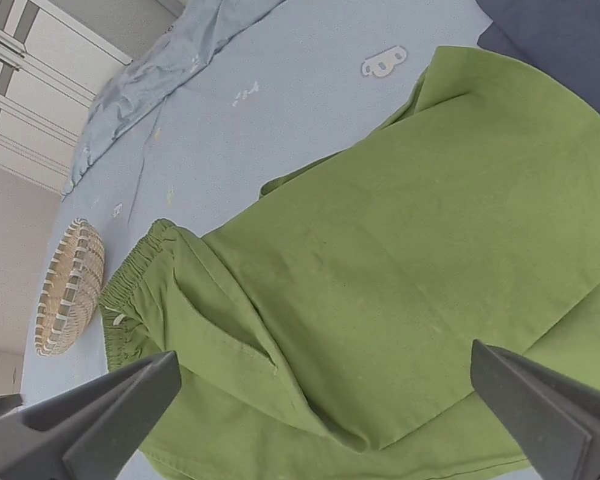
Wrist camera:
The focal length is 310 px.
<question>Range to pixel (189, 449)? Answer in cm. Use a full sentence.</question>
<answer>Pixel (189, 449) has a depth from the camera of 27.1 cm.</answer>
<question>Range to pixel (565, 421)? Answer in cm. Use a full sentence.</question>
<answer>Pixel (565, 421) has a depth from the camera of 4.8 cm.</answer>
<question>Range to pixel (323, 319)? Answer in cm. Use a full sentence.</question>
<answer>Pixel (323, 319) has a depth from the camera of 22.5 cm.</answer>
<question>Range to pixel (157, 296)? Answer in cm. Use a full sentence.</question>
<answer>Pixel (157, 296) has a depth from the camera of 30.7 cm.</answer>
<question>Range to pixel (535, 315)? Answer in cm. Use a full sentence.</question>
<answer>Pixel (535, 315) has a depth from the camera of 14.3 cm.</answer>
